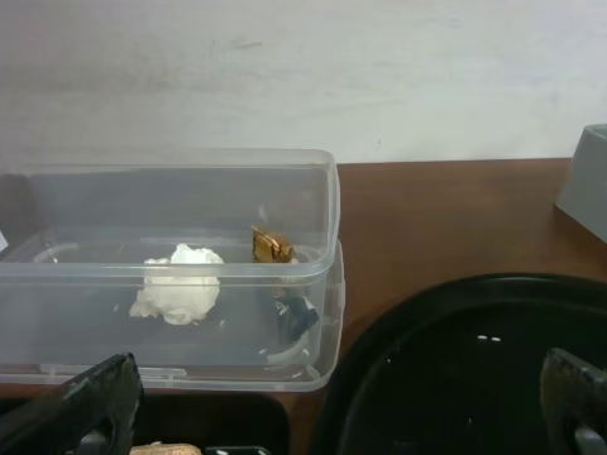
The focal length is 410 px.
What depth would a depth sensor at the camera report for the spot at 282,329 (inches)? Tell me briefly. Roughly 10.8 inches from the viewpoint.
Report the depth value at the spot at 90,210. In inches, please. Tell me briefly. About 17.4 inches.
Identify whichever of the spot at 426,188 and the spot at 497,406 lies farther from the camera. Tell me briefly. Probably the spot at 426,188.
Is the spot at 534,211 nearer than 8.5 inches to the camera or not? True or false? false
